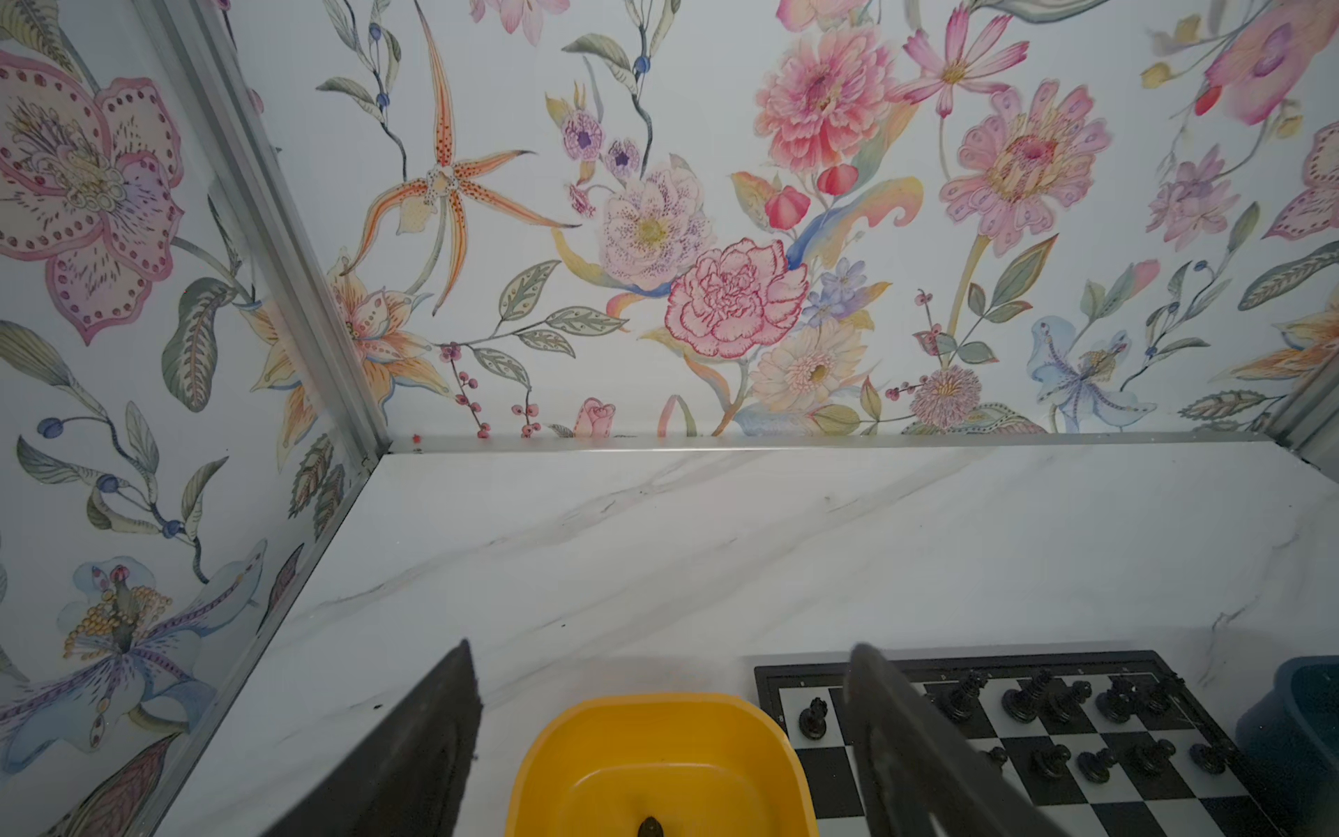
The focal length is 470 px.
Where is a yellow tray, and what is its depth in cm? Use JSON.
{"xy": [685, 759], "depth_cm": 31.5}
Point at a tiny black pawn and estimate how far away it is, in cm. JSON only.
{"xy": [1062, 702], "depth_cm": 32.6}
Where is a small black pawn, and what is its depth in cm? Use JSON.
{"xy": [811, 719], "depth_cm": 31.6}
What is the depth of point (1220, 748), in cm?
31.2
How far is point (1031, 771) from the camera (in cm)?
30.4
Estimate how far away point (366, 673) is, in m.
0.364
